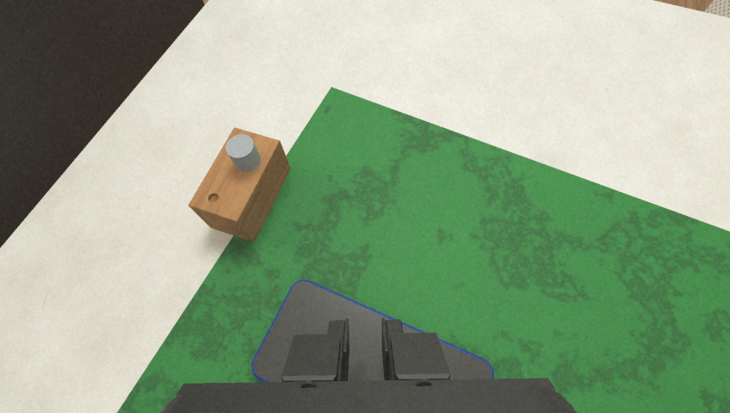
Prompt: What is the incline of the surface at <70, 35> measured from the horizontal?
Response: about 90 deg

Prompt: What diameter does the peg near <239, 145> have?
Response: about 0.02 meters

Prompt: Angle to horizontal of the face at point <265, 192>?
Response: about 90 deg

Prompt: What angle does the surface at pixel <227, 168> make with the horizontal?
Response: about 0 deg

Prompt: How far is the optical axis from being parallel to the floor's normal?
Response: about 25 deg

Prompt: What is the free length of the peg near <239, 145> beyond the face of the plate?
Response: about 0.02 meters

